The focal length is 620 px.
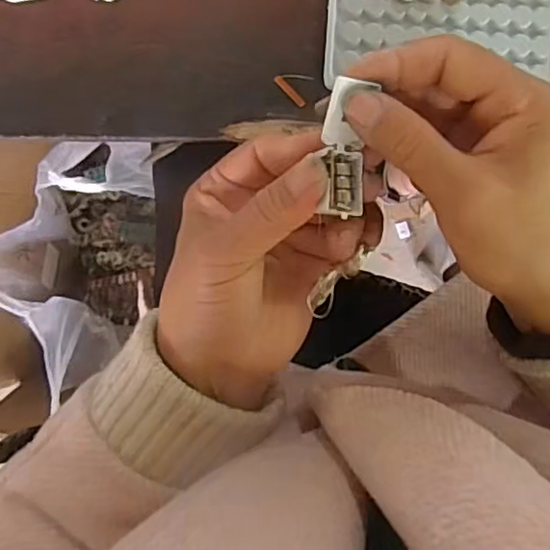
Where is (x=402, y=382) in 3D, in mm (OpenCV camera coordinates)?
(83, 66, 402)

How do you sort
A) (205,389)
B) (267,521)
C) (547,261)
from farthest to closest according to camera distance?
(205,389), (267,521), (547,261)

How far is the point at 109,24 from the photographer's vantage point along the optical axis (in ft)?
1.097

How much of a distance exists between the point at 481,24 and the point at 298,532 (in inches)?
10.21

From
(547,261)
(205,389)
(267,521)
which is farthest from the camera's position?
(205,389)

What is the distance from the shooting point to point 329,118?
232 mm

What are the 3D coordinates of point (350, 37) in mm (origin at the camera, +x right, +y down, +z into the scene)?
(41, -129, 315)

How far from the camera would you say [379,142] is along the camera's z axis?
0.227m

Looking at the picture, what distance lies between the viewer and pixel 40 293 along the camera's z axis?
0.880 metres

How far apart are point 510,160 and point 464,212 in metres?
0.026

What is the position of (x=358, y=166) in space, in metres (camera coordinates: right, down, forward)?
(0.034, -0.044, 0.241)

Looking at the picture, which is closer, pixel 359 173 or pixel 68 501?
pixel 359 173

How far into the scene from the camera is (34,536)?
0.308m

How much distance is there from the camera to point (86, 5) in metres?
0.333

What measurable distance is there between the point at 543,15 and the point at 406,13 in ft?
0.249

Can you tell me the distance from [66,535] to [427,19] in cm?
30.3

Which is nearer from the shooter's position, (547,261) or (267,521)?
(547,261)

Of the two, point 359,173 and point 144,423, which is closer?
point 359,173

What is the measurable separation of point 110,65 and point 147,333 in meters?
0.154

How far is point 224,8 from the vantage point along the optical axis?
1.056ft

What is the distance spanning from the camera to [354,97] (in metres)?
0.228

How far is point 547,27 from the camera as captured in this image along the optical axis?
1.014 feet

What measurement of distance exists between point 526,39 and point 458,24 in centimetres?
3.8
